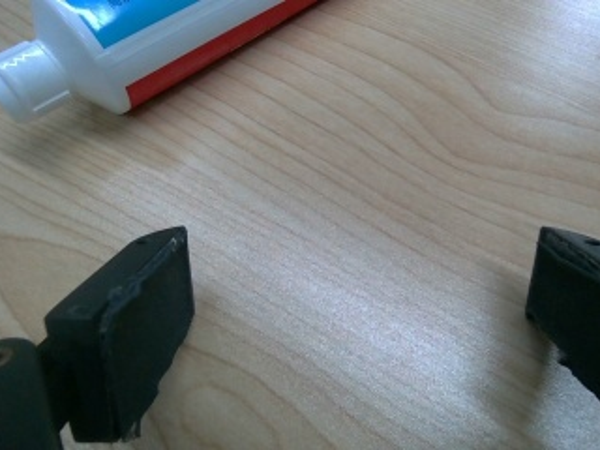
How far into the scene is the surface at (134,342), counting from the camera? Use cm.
About 6.6 cm

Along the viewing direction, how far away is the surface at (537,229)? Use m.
About 0.109 m

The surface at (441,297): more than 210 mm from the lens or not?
No

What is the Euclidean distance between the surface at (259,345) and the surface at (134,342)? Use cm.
About 3.9 cm

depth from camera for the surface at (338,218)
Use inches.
About 4.5 in

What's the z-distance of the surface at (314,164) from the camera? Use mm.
About 124 mm

